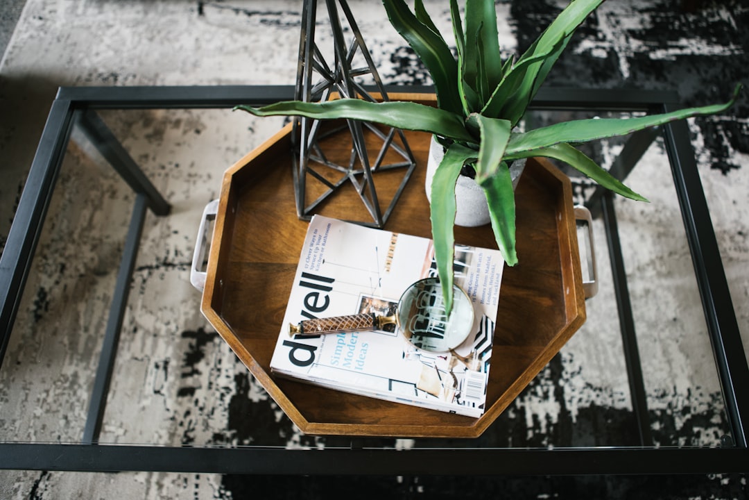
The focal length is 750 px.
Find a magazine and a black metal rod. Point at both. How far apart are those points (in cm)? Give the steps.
Magazine: at (378, 292), depth ≈ 102.9 cm
Black metal rod: at (287, 94), depth ≈ 115.6 cm
Difference across the image ≈ 33.1 cm
Depth difference = 115.6 − 102.9 = 12.7 cm
Total distance = √(difference across the image² + depth difference²) = √(33.1² + 12.7²) = 35.5 cm
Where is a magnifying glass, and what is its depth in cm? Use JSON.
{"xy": [409, 318], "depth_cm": 100.6}
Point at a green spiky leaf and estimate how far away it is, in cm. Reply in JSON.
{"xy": [447, 213], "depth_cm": 85.0}
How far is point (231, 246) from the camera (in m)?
1.07
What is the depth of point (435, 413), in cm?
97.9
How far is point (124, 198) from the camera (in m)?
1.52
